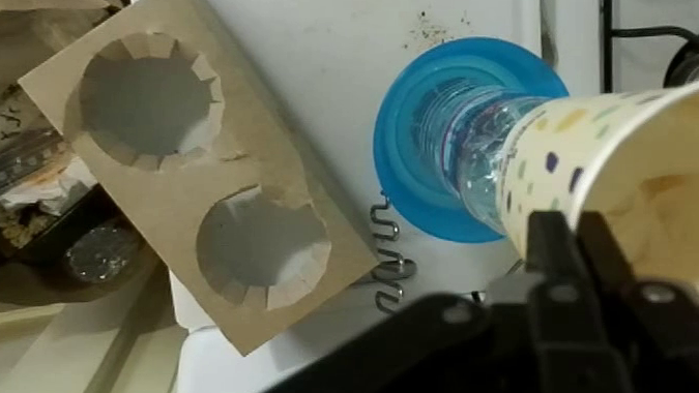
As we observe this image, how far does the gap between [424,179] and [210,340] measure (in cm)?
23.0

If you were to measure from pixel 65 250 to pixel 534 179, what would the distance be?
605 millimetres

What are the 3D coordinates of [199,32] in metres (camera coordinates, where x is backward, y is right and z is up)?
(-0.457, -0.087, 0.097)

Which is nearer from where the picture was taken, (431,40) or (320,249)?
(320,249)

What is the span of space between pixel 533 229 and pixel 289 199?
1.087 ft

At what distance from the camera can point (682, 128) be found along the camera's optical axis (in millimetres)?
207

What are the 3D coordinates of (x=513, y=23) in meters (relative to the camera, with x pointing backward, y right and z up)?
(-0.551, 0.121, 0.128)

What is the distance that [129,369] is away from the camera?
754mm

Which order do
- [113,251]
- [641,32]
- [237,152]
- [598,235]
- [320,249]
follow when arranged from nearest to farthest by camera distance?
1. [598,235]
2. [237,152]
3. [320,249]
4. [641,32]
5. [113,251]

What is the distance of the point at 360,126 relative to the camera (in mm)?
552

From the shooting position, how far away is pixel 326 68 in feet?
1.772

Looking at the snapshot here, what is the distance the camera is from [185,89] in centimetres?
49.7

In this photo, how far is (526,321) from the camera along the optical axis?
4.79 inches

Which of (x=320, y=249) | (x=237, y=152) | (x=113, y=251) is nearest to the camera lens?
(x=237, y=152)

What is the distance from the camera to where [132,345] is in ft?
2.658

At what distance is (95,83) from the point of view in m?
0.465

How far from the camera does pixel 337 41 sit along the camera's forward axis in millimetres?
537

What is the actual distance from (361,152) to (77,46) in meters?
0.202

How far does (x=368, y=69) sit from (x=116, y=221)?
0.316m

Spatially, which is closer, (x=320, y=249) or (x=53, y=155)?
(x=320, y=249)

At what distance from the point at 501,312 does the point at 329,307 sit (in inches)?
17.35

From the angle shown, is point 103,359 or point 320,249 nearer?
point 320,249

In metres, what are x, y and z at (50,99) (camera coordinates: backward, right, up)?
(-0.459, -0.172, 0.056)
